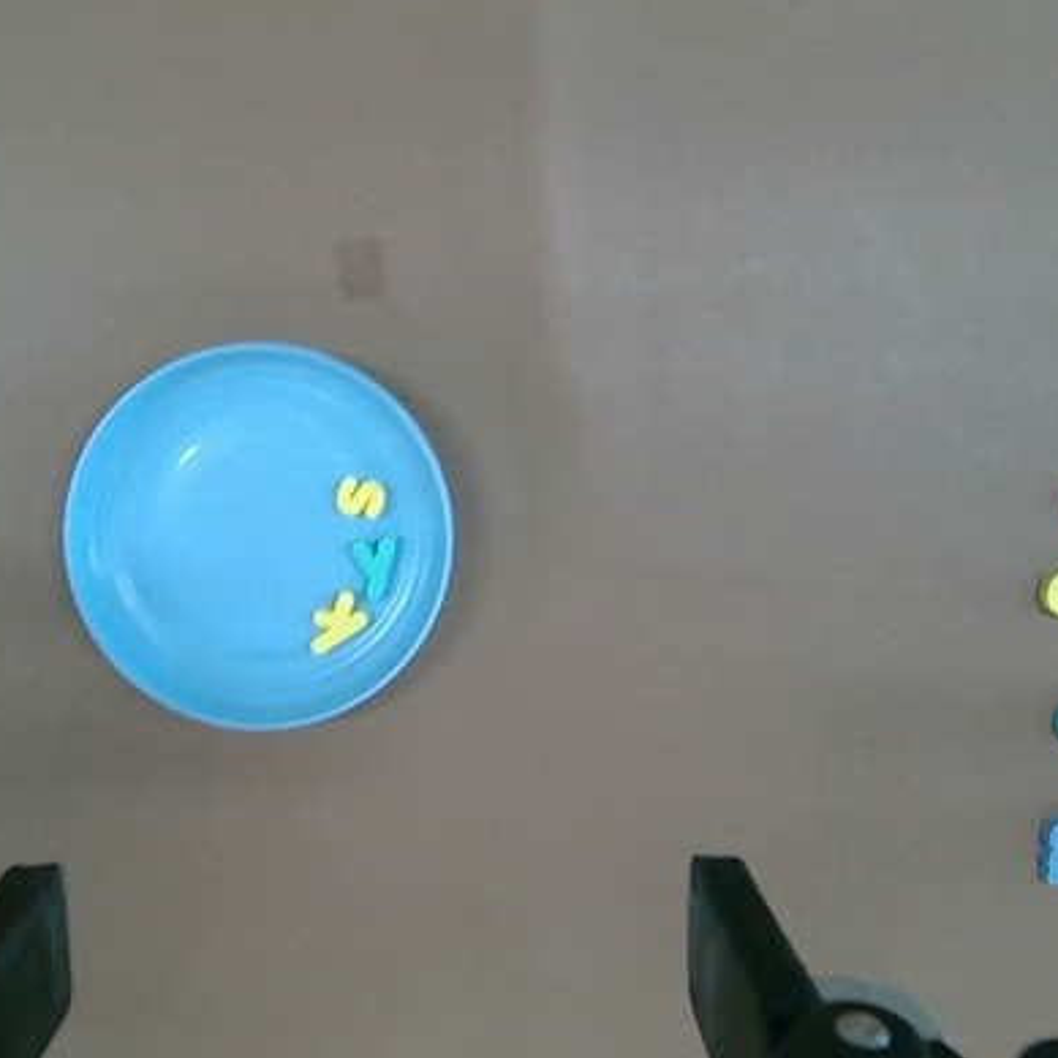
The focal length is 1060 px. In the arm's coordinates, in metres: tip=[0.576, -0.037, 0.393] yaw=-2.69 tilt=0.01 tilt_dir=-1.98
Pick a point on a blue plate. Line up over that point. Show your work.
Blue plate: pixel (183, 542)
Going straight down, the gripper lands at: (424, 541)
Offset right in the picture: about -0.127 m
Offset up in the picture: about 0.001 m
Picture right, in the arm's axes = (cos(yaw), sin(yaw)) = (cos(-2.69), sin(-2.69)) = (-0.900, -0.436)
Picture up, in the arm's axes = (-sin(yaw), cos(yaw)) = (0.436, -0.900)
Move = offset right * picture right + offset up * picture up = -0.127 * (-0.900, -0.436) + 0.001 * (0.436, -0.900) = (0.115, 0.054) m
New position = tip + move = (0.576, -0.037) + (0.115, 0.054) = (0.691, 0.017) m
Distance to move = sqrt(0.115^2 + 0.054^2) = 0.127 m
Lined up to begin with (within 0.02 m)? 0.127 >= 0.02, so no
